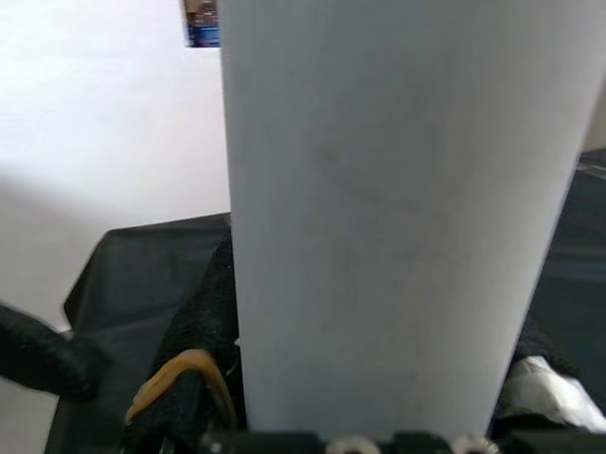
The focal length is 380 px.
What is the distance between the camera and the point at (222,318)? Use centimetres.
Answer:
6.5 cm.
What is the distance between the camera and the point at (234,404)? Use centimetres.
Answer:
6.1 cm.
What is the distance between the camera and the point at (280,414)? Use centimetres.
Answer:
5.9 cm.
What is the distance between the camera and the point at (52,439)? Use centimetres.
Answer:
19.3 cm.
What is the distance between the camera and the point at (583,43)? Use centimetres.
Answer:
4.3 cm.
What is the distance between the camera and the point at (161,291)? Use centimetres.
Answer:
30.9 cm.
